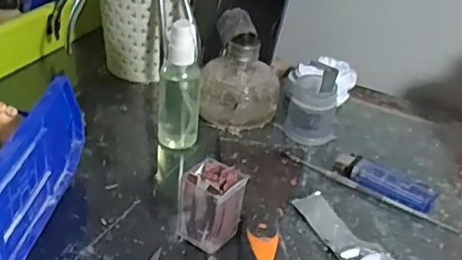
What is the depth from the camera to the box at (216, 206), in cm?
38.9
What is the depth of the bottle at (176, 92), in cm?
47.2
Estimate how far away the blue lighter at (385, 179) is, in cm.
45.6
